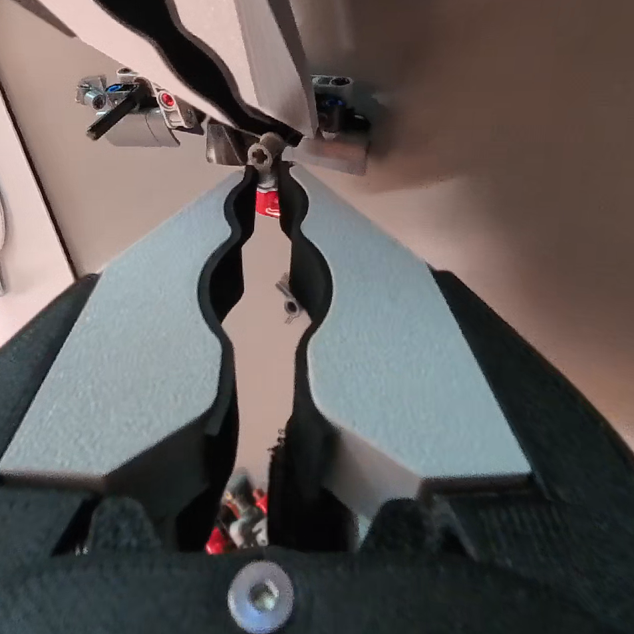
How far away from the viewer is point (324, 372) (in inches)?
3.11

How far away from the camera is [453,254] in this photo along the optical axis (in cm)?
17.2

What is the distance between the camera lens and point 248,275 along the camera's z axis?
22.7 cm

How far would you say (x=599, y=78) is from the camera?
12.9 centimetres

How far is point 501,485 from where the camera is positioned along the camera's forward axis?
6.9 cm

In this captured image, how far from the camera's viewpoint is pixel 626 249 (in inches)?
5.72

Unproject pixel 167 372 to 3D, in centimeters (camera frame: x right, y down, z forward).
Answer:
(-2.1, 0.7, 7.7)

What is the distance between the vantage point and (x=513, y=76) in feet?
0.454

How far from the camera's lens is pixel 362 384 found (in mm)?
78

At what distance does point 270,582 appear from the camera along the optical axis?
56mm
